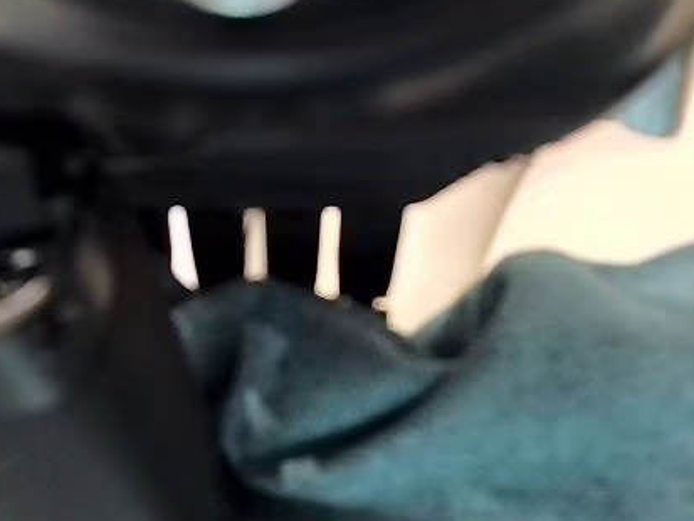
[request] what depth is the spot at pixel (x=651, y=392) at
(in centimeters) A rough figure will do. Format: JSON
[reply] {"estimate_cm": 9}
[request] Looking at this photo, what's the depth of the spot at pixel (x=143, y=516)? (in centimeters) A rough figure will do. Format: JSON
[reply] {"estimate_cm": 6}
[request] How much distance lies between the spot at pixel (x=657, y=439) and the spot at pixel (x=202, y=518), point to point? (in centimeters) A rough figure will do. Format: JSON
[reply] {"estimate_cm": 8}
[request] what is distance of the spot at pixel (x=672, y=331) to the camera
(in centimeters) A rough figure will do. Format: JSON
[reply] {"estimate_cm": 10}
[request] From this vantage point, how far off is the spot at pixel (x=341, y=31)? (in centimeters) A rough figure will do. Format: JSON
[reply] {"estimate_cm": 5}
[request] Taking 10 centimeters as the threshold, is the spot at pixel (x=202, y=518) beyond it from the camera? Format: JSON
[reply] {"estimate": false}
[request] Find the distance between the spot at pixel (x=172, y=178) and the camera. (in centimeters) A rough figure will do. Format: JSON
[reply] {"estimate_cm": 6}
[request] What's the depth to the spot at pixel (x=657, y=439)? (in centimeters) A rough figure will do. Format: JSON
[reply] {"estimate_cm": 9}
